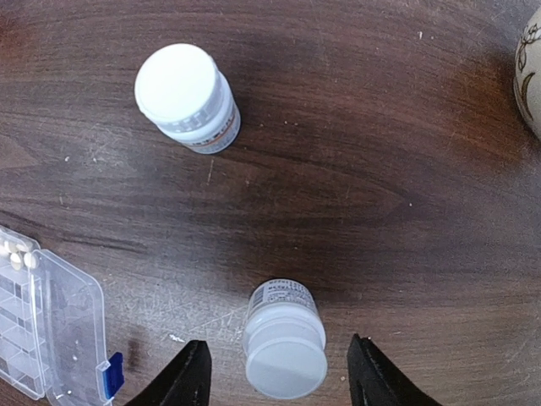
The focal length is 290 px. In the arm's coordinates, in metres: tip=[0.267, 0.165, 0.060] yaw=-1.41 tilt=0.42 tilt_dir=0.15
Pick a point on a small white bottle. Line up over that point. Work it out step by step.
Small white bottle: pixel (183, 93)
Where the gripper would land: (279, 354)
Offset right in the picture ≈ -0.029 m
Offset up in the picture ≈ 0.089 m
Picture right, in the arm's axes = (cos(yaw), sin(yaw)) = (cos(-1.41), sin(-1.41)) = (0.160, -0.987)
Picture up, in the arm's axes = (-sin(yaw), cos(yaw)) = (0.987, 0.160)
Move = offset right × picture right + offset up × picture up = -0.029 × (0.160, -0.987) + 0.089 × (0.987, 0.160) = (0.083, 0.043) m
Goal = tip + move = (0.267, 0.165) + (0.083, 0.043) = (0.350, 0.208) m
Length of the move = √(0.083² + 0.043²) = 0.093 m
Lined up already (within 0.02 m)? 0.093 ≥ 0.02, so no
